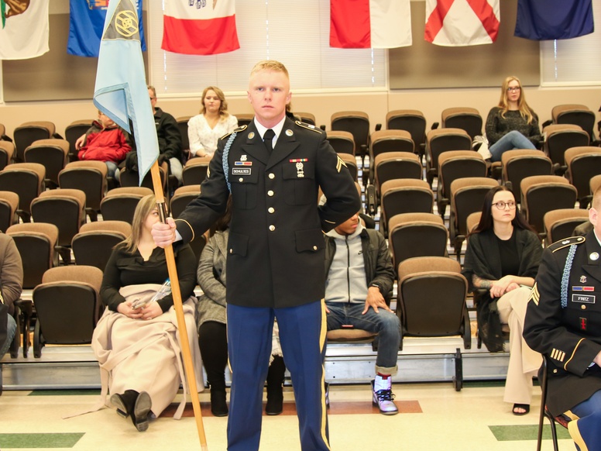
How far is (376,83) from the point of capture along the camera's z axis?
1034 cm

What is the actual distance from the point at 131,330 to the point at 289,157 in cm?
187

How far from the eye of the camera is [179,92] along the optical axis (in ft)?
33.8

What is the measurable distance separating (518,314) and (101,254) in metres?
2.82

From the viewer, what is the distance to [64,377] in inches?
189

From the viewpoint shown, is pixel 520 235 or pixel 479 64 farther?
pixel 479 64

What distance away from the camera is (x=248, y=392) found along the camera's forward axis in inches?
123

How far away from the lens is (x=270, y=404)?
441cm

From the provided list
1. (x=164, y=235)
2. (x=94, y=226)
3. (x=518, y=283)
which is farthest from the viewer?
(x=94, y=226)

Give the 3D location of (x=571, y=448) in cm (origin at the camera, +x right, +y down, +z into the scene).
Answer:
(131, 108, 380)

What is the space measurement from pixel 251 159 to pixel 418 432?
1803 millimetres

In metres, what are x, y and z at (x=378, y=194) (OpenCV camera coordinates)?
(0.71, -0.29, 7.09)

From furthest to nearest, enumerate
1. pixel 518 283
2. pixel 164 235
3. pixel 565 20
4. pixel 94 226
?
pixel 565 20, pixel 94 226, pixel 518 283, pixel 164 235

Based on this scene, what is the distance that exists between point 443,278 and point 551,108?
20.3 ft

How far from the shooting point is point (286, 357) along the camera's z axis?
3.17 meters

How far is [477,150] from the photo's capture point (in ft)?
27.1

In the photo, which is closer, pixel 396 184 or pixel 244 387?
pixel 244 387

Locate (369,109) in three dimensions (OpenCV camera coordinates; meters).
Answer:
(0.90, -1.52, 10.21)

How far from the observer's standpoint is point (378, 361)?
448 centimetres

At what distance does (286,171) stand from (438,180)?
4418mm

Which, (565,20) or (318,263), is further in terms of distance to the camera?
(565,20)

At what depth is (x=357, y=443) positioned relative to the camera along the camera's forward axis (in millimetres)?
3881

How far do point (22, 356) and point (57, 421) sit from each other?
80 cm
